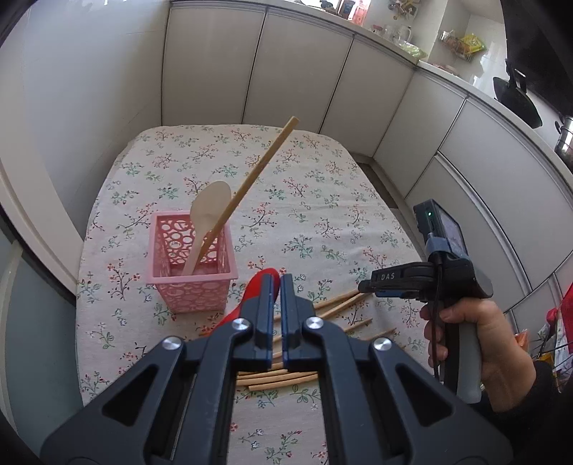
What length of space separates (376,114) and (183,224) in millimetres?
1167

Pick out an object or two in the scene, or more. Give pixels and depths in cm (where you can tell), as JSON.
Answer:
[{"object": "floral tablecloth", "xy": [304, 215], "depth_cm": 39.9}, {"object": "red spoon", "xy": [256, 283]}, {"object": "pale spoon", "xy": [211, 204], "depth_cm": 19.1}, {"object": "pink perforated basket", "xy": [193, 286]}]

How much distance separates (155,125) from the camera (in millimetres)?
788

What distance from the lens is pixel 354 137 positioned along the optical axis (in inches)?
43.45

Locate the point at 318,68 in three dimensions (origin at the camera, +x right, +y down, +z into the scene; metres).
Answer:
(0.188, -0.691, 0.788)

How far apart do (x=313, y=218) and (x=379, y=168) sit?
1.014 metres

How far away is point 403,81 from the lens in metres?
0.834

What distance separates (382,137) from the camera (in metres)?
1.113

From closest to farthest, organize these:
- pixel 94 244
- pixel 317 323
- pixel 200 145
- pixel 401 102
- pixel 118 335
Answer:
1. pixel 317 323
2. pixel 118 335
3. pixel 94 244
4. pixel 200 145
5. pixel 401 102

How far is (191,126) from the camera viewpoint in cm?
50.4

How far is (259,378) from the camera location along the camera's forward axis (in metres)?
0.198

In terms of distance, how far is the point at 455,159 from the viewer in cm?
66.7

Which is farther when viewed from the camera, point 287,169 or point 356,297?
point 287,169

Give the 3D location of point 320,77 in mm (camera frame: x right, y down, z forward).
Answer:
(200, -668, 822)

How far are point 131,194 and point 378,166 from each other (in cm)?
126.2

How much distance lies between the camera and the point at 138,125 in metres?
0.610

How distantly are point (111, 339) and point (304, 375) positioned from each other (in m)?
0.230

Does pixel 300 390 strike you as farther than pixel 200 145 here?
No
